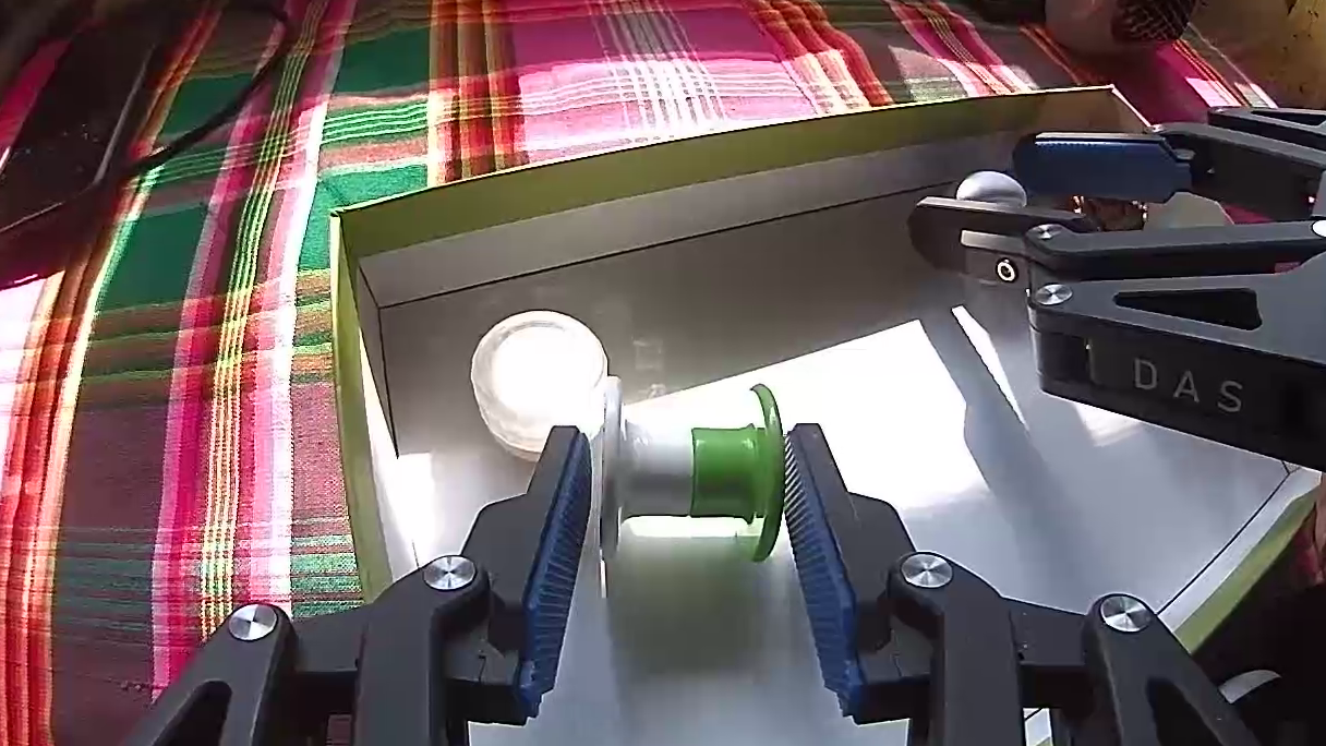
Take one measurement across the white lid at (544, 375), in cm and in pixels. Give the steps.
Physical size: about 2.8 cm
Endpoints: (480, 411), (600, 344)
Size in the image = sqrt((600 - 480)^2 + (411 - 344)^2) = 137 px
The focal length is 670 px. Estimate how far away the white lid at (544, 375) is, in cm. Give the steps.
Depth = focal length * physical size / size in the image = 670 * 2.8 / 137 = 13.7 cm
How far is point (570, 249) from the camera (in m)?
0.162
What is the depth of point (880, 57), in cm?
24.3
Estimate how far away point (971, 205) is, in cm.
15.3
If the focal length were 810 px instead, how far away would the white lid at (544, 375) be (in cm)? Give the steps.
Depth = focal length * physical size / size in the image = 810 * 2.8 / 137 = 16.6 cm
